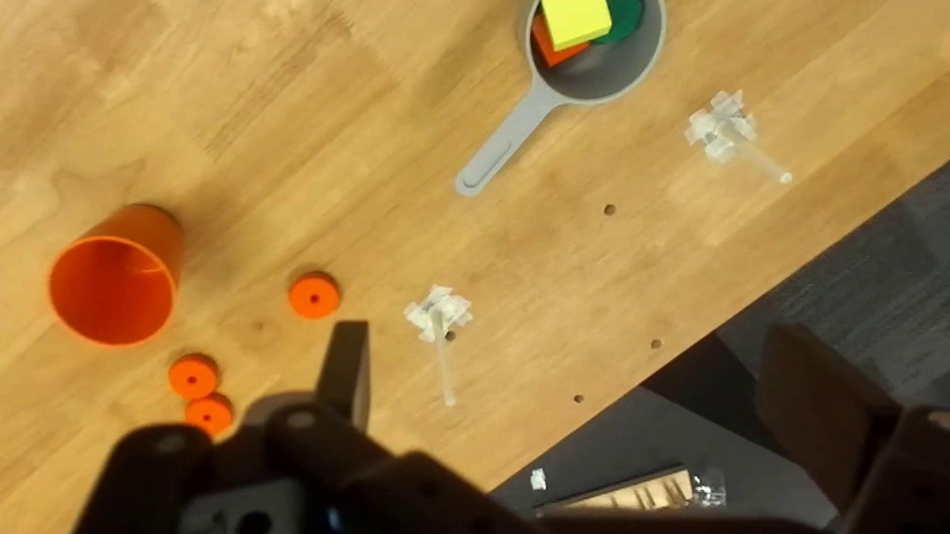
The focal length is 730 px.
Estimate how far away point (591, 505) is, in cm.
100.5
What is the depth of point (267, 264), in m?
0.545
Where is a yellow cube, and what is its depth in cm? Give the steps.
Pixel: (577, 12)
Edge pixels: (546, 23), (607, 3)
Apparent size = √((607 - 546)² + (23 - 3)²) = 64 px
True size ≈ 3.6 cm
Distance = focal length · true size / apparent size = 730 · 3.6 / 64 = 41.1 cm
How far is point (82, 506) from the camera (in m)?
0.627
